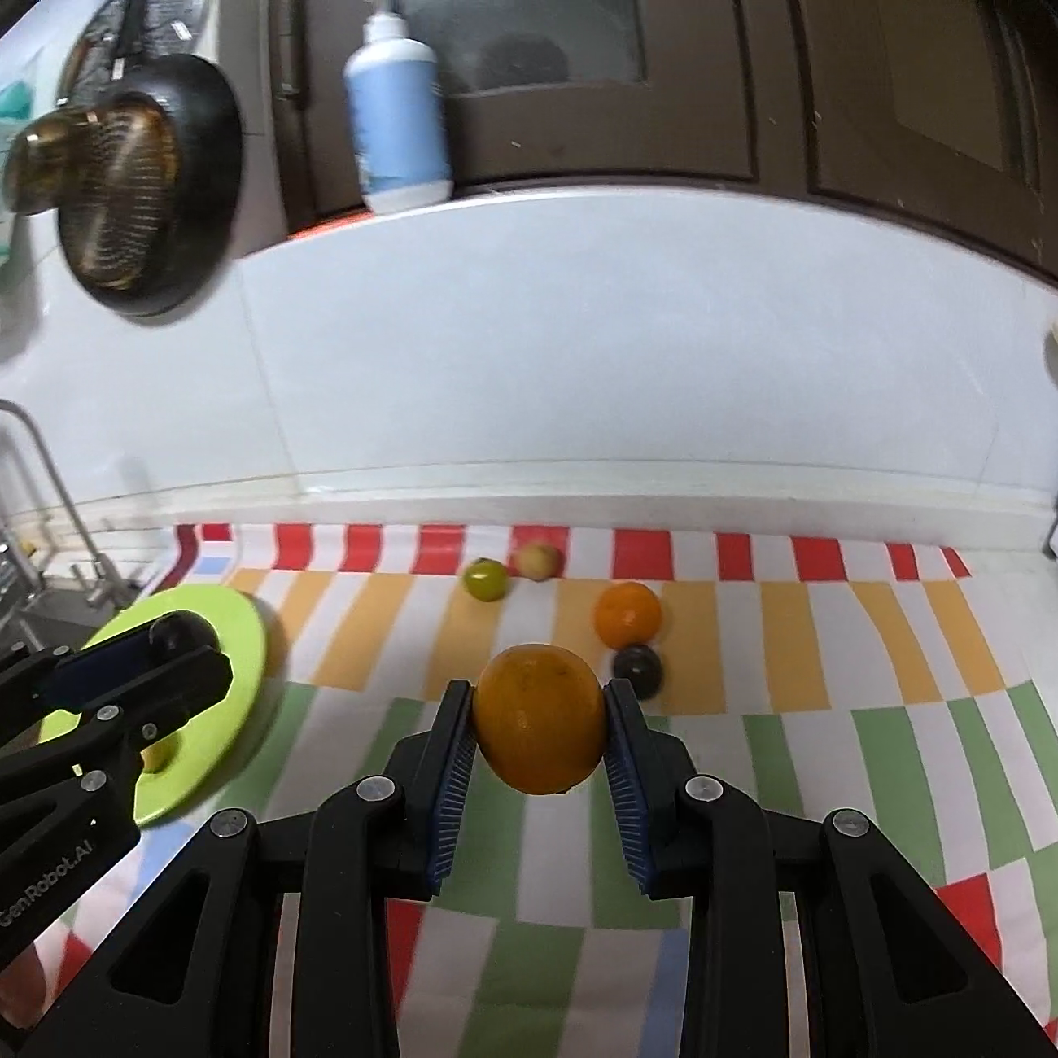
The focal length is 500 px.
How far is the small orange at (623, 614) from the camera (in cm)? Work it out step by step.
Physical span ≈ 3.9 cm
Endpoints: (594, 623), (660, 605)
Span in pixels = √((660 - 594)² + (623 - 605)²) = 68 px
Depth = focal length × physical span / span in pixels = 500 × 3.9 / 68 = 28.7 cm
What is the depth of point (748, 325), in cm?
27.6
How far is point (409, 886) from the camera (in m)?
0.067
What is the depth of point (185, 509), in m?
0.406
